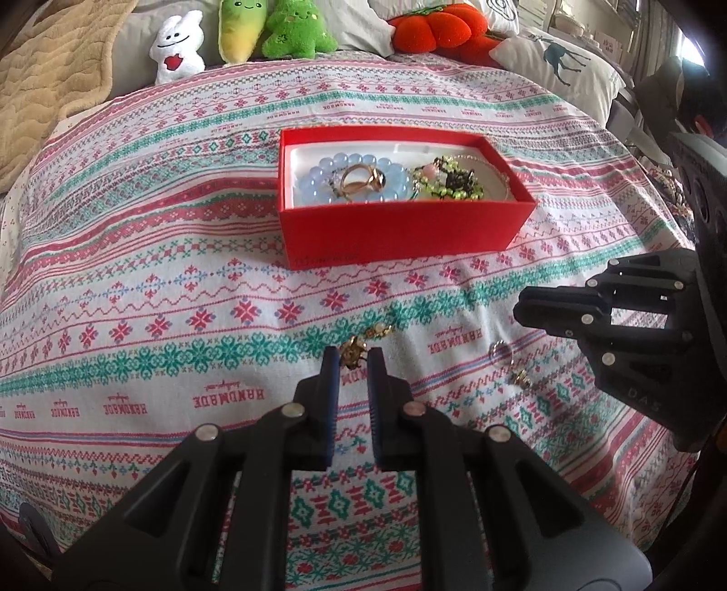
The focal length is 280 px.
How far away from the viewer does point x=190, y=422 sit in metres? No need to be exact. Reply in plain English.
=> Depth: 0.12 metres.
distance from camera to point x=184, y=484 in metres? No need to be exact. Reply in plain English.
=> The camera is 0.05 metres from point x=184, y=484.
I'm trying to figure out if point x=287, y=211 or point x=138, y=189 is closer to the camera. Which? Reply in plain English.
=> Point x=287, y=211 is nearer.
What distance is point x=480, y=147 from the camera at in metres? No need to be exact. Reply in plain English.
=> Point x=480, y=147 sits about 0.21 metres away.
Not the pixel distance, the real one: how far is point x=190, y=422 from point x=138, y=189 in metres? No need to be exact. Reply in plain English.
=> ~0.22 metres
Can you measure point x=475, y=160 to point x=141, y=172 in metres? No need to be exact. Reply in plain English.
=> ~0.31 metres
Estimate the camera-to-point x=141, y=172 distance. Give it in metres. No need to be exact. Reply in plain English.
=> Depth: 0.20 metres.
